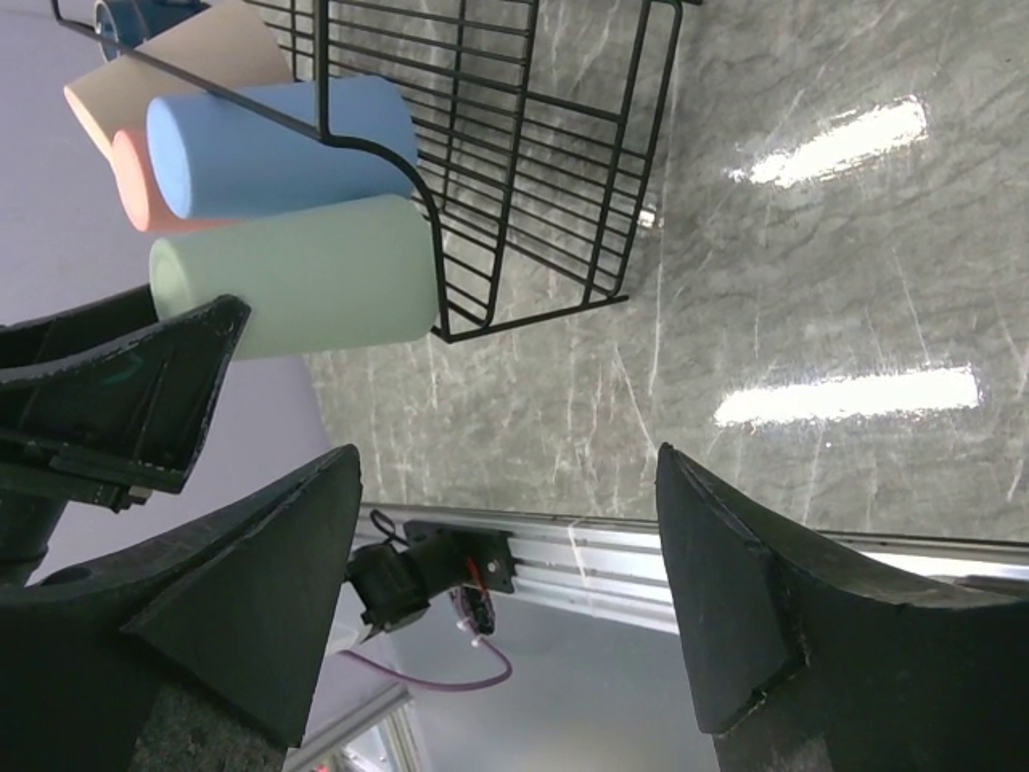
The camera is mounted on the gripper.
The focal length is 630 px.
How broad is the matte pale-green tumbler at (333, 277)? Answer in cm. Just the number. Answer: 6.9
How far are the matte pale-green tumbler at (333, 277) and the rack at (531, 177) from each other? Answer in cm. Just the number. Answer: 24.8
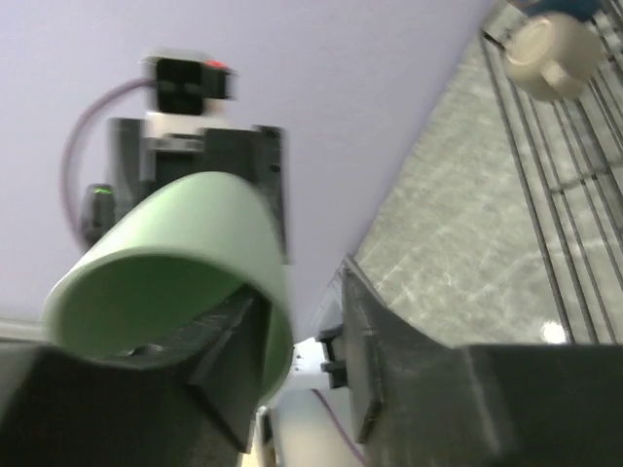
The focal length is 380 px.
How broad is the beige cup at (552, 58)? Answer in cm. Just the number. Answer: 7.5
